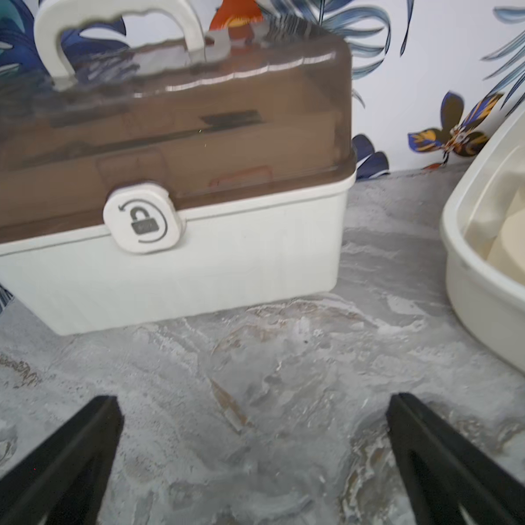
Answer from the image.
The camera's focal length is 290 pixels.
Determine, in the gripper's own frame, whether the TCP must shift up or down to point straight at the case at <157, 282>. down
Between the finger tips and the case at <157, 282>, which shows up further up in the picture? the case at <157, 282>
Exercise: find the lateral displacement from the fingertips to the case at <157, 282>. 87 mm to the left
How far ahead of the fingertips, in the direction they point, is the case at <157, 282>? 163 mm
